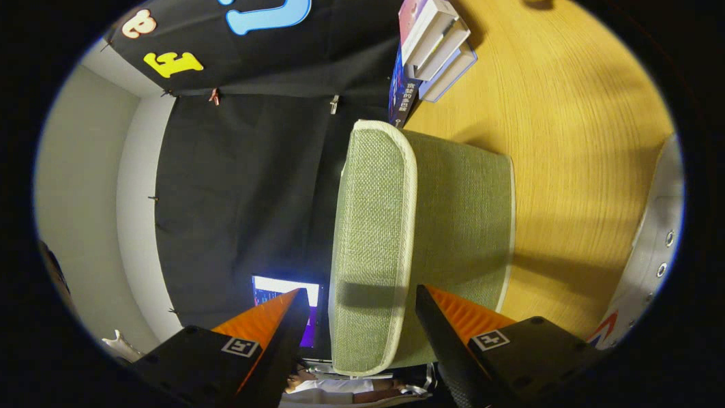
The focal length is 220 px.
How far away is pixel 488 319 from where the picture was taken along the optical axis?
0.088 meters

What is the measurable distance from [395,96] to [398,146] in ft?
1.399

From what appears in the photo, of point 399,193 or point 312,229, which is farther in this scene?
point 312,229

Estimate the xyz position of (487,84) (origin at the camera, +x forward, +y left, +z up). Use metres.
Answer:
(0.231, -0.173, 0.187)

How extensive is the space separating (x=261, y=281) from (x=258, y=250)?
21.5 centimetres

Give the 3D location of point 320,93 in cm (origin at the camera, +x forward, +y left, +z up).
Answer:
(99.0, 21.1, 64.1)

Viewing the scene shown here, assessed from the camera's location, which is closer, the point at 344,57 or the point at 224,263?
the point at 344,57

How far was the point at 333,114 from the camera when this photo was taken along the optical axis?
3.409ft

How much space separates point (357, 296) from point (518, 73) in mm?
308

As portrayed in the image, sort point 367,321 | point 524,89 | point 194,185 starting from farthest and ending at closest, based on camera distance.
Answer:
1. point 194,185
2. point 524,89
3. point 367,321

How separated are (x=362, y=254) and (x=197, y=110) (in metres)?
1.569

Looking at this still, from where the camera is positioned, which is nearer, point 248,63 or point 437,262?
point 437,262

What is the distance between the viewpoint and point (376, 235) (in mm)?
147

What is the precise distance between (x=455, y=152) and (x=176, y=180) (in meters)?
1.554

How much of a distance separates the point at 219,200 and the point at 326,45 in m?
1.046

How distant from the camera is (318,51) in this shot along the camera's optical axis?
675 millimetres

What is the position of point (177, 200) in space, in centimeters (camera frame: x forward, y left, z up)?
(106.6, 117.5, 1.8)

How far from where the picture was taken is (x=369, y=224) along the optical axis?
0.484 feet

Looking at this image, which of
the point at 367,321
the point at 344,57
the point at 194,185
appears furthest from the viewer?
the point at 194,185

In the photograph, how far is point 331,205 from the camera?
1.100 meters

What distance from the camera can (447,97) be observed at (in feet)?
1.139

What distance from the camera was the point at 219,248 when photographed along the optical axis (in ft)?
3.567

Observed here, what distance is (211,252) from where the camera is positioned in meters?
1.083
